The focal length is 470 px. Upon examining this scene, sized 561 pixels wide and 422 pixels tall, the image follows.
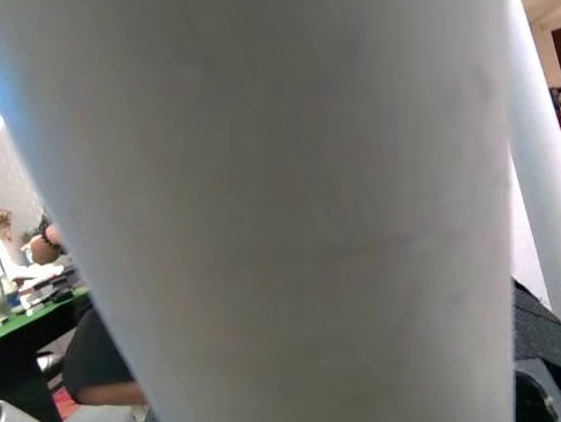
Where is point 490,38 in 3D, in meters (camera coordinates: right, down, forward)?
(0.021, -0.017, 0.045)

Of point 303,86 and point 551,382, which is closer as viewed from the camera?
point 303,86

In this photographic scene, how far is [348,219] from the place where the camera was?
45mm

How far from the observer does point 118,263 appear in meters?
0.052

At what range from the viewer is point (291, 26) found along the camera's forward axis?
0.127 ft

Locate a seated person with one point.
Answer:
[95, 367]

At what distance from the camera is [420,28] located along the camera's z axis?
0.041 meters

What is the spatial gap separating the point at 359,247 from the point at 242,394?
0.022m

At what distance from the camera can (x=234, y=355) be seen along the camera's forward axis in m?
0.052

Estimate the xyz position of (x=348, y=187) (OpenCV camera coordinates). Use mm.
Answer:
(6, -2, 44)

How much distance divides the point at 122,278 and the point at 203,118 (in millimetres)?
22

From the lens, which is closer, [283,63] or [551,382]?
[283,63]

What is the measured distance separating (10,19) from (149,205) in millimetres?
20

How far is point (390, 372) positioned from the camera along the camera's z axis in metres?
0.052

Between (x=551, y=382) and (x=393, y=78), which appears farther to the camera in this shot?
(x=551, y=382)

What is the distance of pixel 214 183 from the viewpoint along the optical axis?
4.4 centimetres

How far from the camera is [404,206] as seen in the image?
0.046 metres
